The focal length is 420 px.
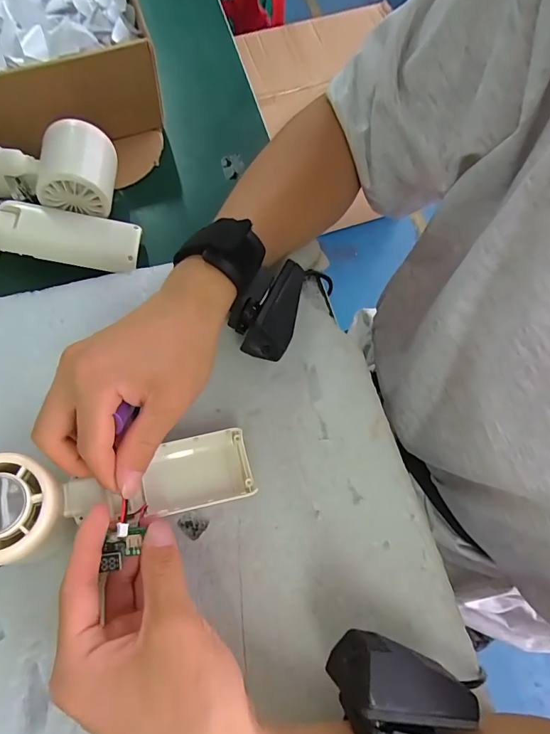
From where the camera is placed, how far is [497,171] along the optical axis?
0.263 meters

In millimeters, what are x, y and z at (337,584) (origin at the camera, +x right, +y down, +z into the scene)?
(36, 134, 252)

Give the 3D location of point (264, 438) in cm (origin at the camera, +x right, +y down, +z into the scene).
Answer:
(-0.9, 5.0, 28.2)

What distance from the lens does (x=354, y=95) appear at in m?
0.311

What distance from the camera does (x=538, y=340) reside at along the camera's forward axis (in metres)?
0.216

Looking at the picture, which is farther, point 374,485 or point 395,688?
point 374,485

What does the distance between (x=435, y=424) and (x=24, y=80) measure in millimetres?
384

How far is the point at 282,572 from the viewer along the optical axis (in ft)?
0.818

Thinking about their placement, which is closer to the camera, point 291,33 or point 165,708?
point 165,708

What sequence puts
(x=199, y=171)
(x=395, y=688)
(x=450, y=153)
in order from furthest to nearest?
(x=199, y=171), (x=450, y=153), (x=395, y=688)

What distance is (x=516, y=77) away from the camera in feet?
0.766

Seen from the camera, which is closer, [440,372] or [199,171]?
[440,372]

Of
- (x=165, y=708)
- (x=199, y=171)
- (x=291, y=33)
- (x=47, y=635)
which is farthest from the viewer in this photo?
(x=291, y=33)

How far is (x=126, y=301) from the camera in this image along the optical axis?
30.3cm

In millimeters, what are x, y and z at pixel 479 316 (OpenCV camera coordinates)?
(115, -27, 259)

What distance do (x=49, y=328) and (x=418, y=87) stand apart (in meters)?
0.286

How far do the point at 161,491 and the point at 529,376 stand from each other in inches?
8.11

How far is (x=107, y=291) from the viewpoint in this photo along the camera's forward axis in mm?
303

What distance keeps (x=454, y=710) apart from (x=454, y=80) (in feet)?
1.084

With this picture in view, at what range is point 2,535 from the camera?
0.614ft

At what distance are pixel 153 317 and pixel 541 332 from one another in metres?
0.192

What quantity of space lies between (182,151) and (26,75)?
0.130 meters

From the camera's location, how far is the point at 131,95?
34.4 cm
